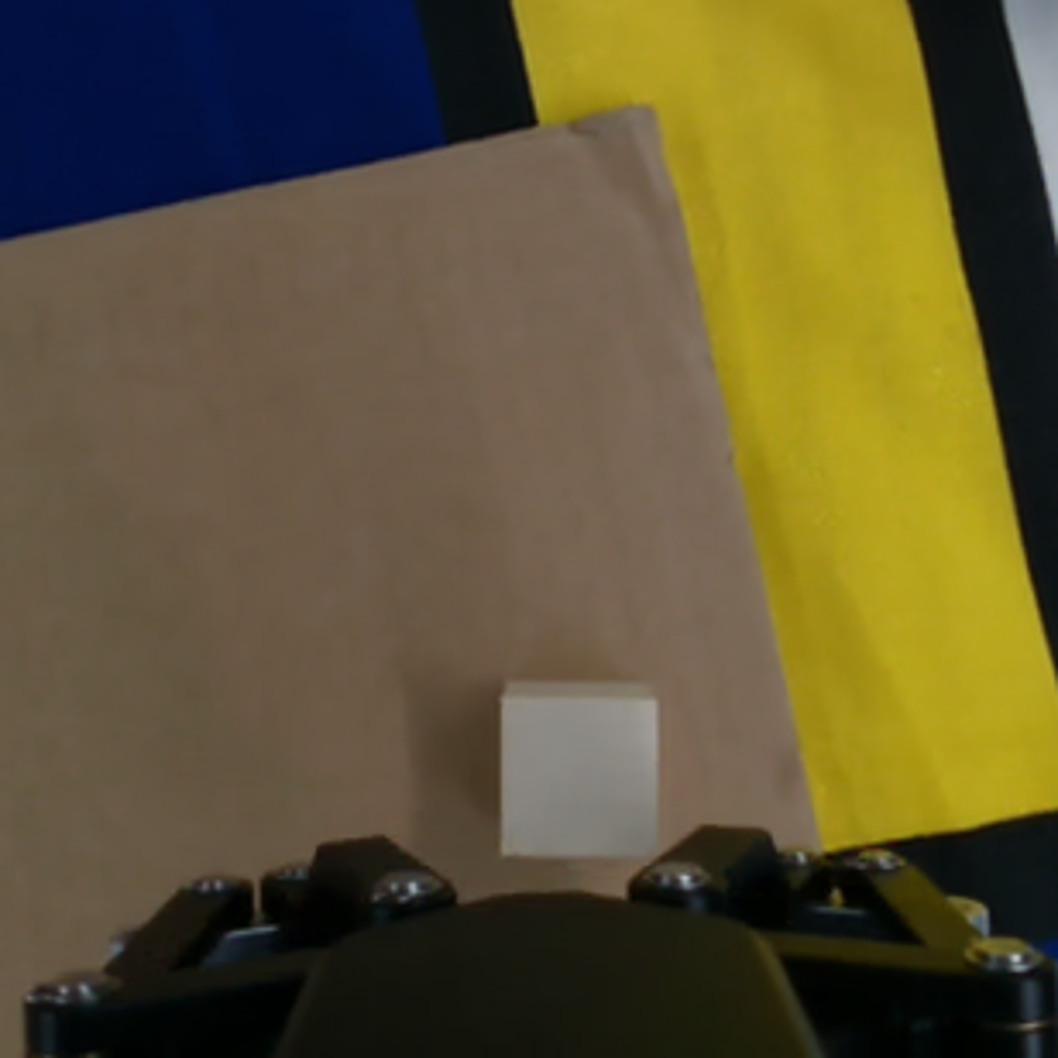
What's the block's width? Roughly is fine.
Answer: 3 cm.
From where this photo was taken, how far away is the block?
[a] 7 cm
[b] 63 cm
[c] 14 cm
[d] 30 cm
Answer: [d]
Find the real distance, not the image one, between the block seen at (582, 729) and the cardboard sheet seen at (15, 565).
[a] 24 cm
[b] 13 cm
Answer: [b]
